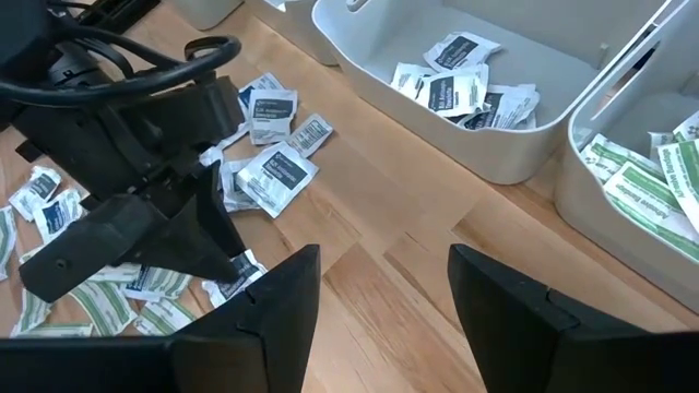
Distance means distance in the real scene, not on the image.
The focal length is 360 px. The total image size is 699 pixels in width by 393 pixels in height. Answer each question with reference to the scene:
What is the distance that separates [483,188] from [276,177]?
166mm

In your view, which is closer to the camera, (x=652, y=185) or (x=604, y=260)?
(x=652, y=185)

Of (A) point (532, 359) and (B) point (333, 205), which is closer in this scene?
(A) point (532, 359)

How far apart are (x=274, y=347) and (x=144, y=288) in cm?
28.9

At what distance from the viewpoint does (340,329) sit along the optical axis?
0.242 metres

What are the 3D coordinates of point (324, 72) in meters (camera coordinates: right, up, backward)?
(-0.030, 0.122, -0.346)

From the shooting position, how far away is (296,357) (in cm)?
7.9

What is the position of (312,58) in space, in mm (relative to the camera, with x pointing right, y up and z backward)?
(-43, 140, -356)

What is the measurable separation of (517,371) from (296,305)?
4.7 centimetres

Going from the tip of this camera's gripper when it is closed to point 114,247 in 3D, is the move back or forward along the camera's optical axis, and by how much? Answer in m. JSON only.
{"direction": "forward", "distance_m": 0.045}

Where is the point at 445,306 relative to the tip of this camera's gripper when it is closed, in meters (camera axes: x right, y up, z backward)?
(0.048, -0.053, -0.120)

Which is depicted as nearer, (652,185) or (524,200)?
(652,185)

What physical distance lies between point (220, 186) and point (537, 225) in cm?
25.9

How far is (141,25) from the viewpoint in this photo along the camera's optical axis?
47.6cm

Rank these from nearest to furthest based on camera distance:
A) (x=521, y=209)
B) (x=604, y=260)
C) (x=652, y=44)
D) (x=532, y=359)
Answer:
1. (x=532, y=359)
2. (x=652, y=44)
3. (x=604, y=260)
4. (x=521, y=209)

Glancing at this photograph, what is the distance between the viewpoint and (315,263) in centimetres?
9.4

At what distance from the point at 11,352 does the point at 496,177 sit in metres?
0.246

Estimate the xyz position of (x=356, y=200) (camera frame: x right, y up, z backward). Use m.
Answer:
(0.001, -0.003, -0.279)

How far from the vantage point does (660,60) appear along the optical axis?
211 mm

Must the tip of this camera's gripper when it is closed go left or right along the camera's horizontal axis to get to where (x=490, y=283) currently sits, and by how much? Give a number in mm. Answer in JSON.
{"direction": "right", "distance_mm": 20}

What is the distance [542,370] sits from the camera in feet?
0.203

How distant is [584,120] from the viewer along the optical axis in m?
0.188

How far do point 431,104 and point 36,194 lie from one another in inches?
16.92

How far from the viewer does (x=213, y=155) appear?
0.338 meters

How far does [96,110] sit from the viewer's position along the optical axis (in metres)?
0.178

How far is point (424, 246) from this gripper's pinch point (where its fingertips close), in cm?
14.6

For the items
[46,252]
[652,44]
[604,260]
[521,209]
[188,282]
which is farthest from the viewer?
[188,282]
